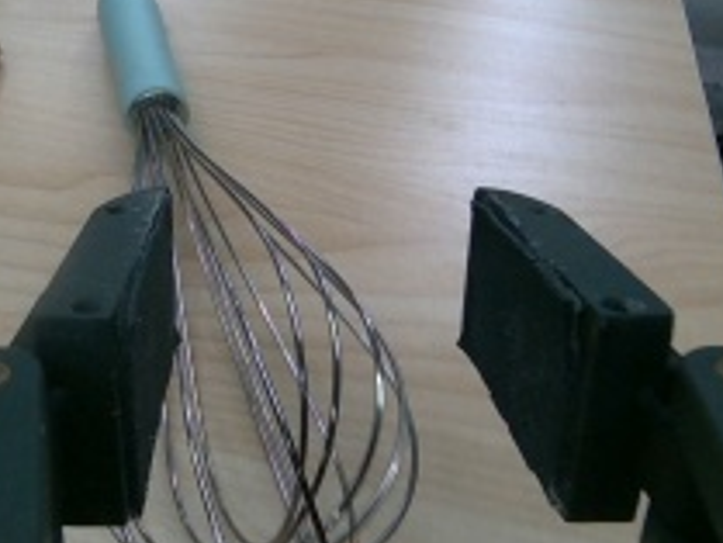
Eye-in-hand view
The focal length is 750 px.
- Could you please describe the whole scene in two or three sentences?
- A whisk with a teal handle and thin, shiny wire loops lies on a light brown surface with a wood-grain look. Two black gripper jaws reach in from the left and right, open, with the left one partly covering the whisk's wires. A dark area is just visible beyond the surface's edge at the upper right.
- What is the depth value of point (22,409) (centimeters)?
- approx. 6.2 cm
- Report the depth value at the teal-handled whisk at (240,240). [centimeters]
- approx. 22.2 cm
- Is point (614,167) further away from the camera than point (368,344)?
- yes
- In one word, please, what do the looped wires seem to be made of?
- Metal
